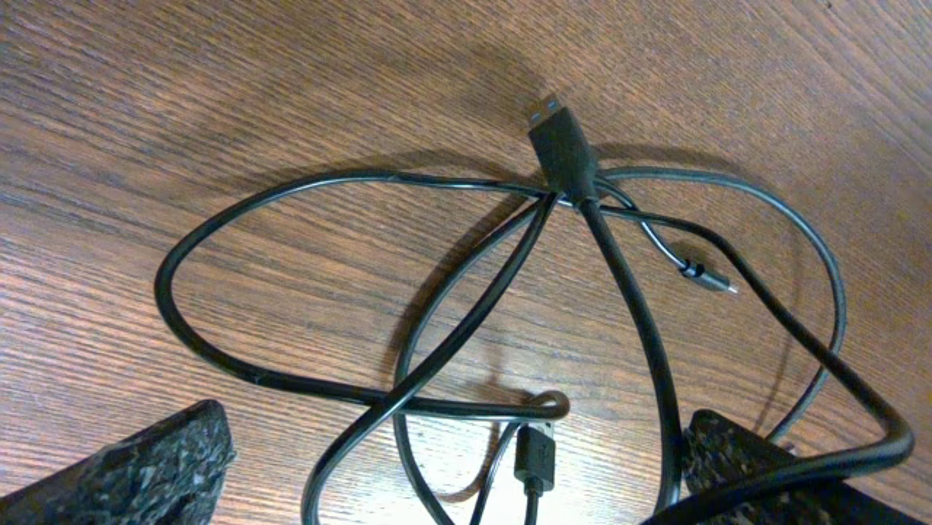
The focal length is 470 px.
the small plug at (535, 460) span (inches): 1.0
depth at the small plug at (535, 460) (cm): 17.3
